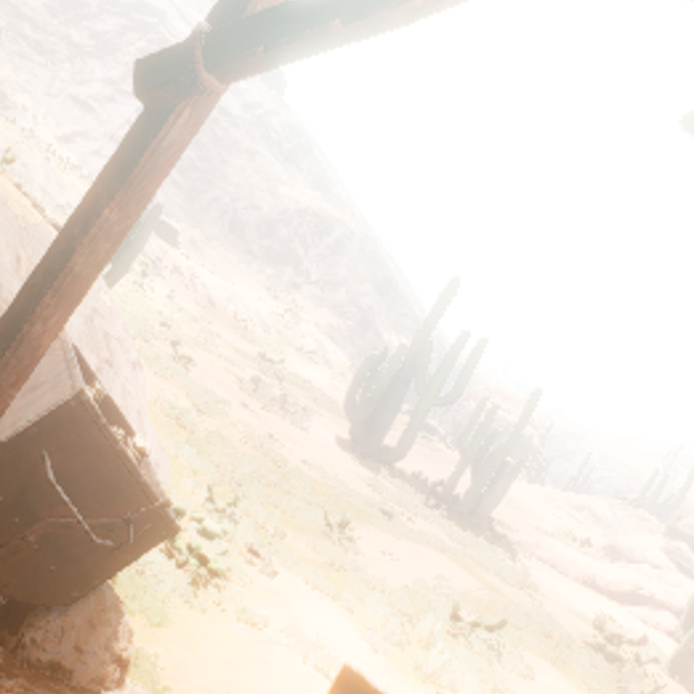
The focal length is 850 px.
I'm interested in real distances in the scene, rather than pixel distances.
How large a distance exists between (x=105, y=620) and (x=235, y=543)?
17.2ft

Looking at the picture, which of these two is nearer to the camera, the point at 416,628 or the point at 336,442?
the point at 416,628

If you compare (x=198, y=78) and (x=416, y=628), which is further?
(x=416, y=628)

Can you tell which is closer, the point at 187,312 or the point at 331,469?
the point at 331,469

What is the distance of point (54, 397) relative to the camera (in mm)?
4534

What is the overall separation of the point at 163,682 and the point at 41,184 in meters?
25.2

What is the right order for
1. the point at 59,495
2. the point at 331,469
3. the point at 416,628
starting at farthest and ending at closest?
the point at 331,469, the point at 416,628, the point at 59,495

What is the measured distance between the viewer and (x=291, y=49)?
12.0ft

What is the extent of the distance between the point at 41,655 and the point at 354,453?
18.7 m

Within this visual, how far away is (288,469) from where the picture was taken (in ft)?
49.0

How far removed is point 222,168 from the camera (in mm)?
54663

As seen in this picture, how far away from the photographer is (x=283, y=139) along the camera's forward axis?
211 feet

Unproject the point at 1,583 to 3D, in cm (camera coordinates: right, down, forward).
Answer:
(-188, 127, 449)

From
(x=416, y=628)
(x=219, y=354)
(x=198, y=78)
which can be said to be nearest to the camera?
(x=198, y=78)

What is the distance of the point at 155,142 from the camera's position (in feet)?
12.9

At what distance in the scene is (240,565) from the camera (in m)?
9.62

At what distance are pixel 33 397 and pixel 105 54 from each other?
53515 millimetres

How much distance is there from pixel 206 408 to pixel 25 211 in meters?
7.28

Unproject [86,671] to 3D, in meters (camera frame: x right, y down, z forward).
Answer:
(-1.48, 1.79, 4.75)

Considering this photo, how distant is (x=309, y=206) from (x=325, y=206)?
10.7ft

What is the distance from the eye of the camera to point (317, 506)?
1427 cm

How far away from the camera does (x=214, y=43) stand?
12.1 feet

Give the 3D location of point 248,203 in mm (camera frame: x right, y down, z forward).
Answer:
(-6575, -9414, 54131)
